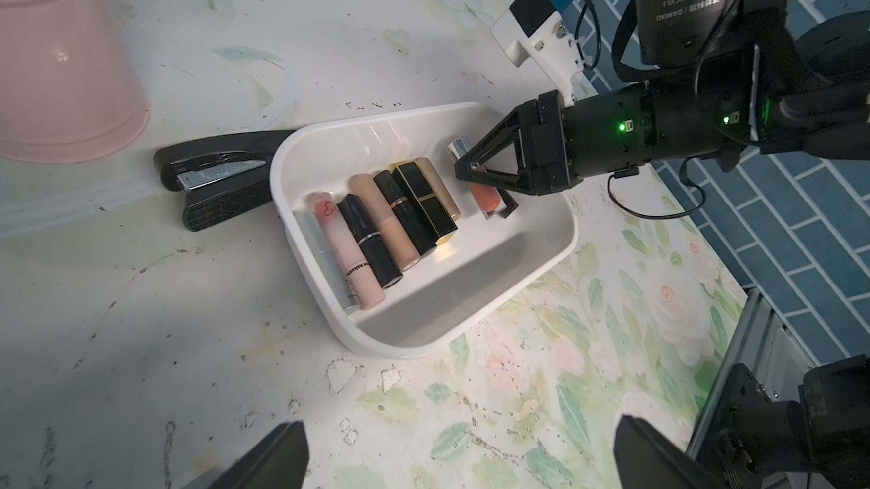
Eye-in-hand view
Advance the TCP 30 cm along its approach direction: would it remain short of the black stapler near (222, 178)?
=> No.
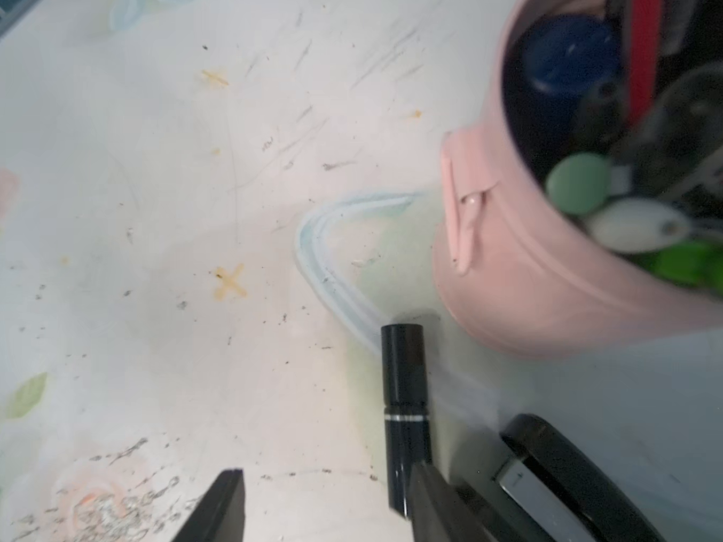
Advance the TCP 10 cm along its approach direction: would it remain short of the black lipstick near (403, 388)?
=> No.
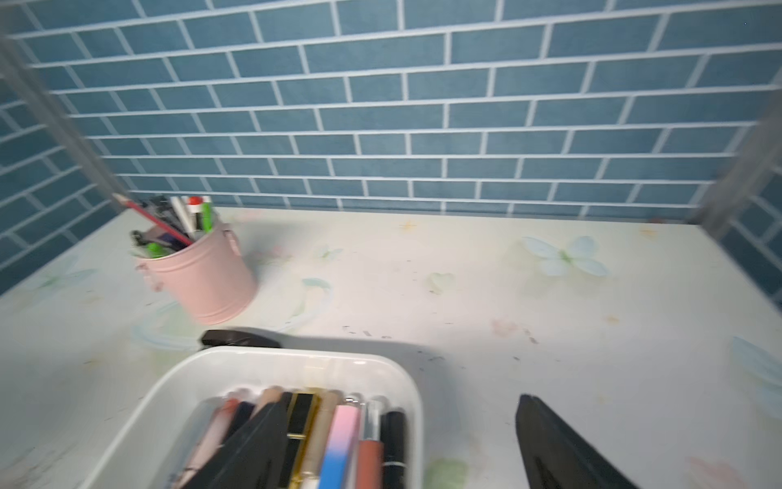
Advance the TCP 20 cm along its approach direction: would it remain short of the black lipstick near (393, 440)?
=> No.
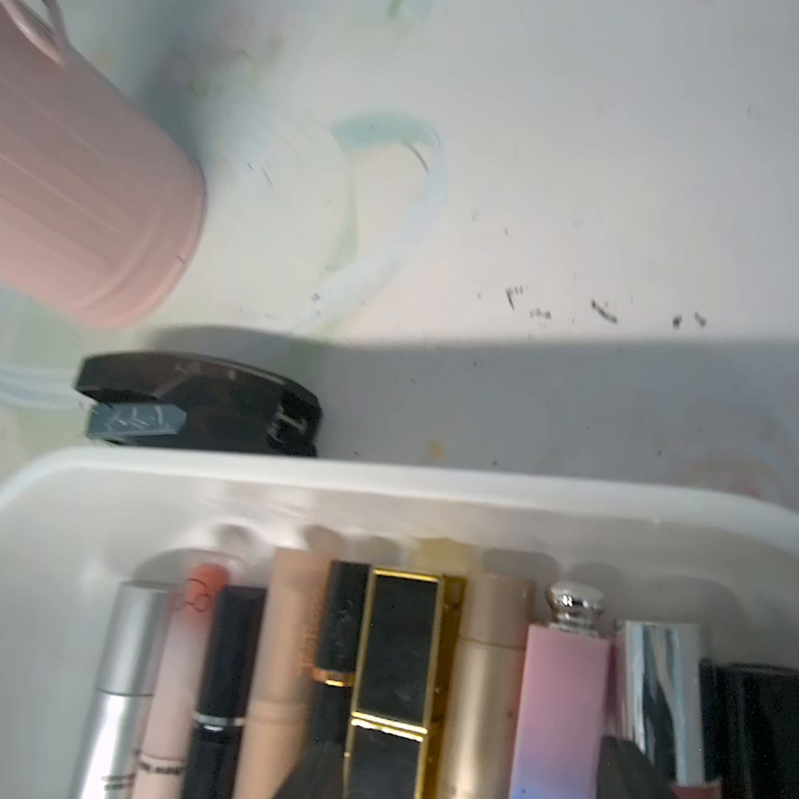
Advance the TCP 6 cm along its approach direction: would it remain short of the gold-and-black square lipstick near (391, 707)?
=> No.
